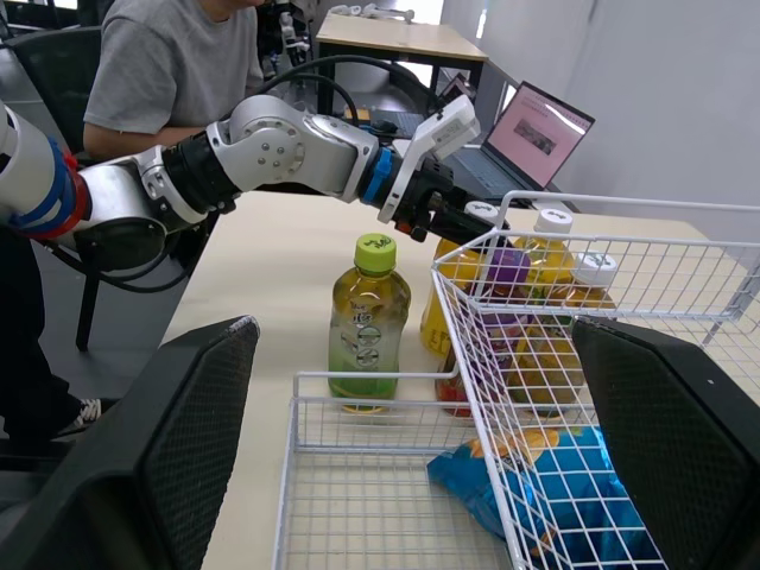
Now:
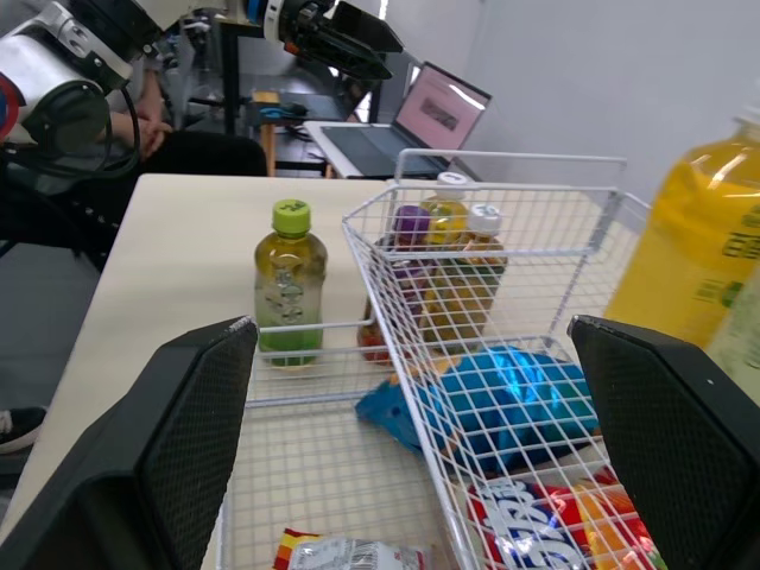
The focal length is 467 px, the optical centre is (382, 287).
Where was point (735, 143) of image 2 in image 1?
out of view
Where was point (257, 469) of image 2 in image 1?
[315, 526]
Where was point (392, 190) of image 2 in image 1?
[492, 236]
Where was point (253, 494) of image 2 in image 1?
[309, 556]
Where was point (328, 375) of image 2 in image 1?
[401, 426]
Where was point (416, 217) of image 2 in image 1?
[516, 268]
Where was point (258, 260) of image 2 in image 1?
[336, 296]
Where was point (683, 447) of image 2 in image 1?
on the gripper
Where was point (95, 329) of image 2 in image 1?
hidden
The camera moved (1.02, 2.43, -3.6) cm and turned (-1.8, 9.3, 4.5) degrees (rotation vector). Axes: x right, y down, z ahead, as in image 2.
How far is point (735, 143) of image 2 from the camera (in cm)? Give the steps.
In image 1: out of view, so can't triangulate
Depth by eye ≈ 21.9 cm
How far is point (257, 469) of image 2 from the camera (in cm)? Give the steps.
In image 1: (315, 526)
Lens distortion: small
With the camera's turn undone = (315, 526) rotated by (1.8, -9.3, -4.5) degrees = (256, 523)
Shift in y = 523 - 469 = 54 px
Pixels from centre = 523 - 287 = 236 px
Depth = (focal length * move down - pixels from centre * move ahead) / shift = (467 * 2.43 - 236 * (-3.6)) / 54 = (1134.81 - (-849.6)) / 54 = 1984.41 / 54 = 36.7 cm
